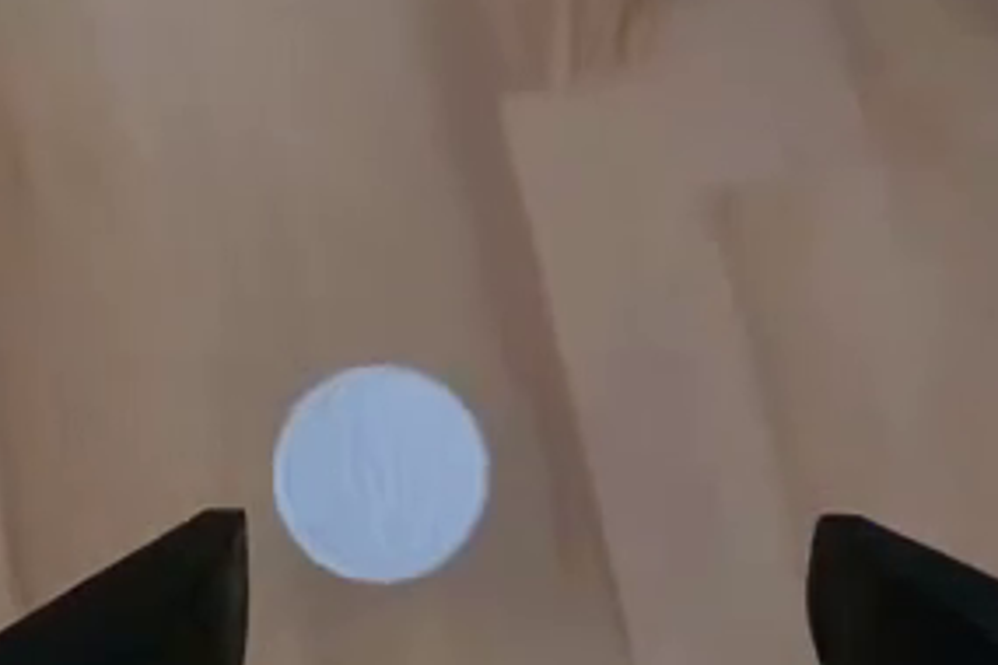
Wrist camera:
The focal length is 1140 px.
Q1. Estimate the white cap at [383, 470]'s real width, not how big it looks in the image. (Unit: inches)
A1. 1.5

Q2. Find the depth of the white cap at [383, 470]. (Unit: inches)
A2. 7.8

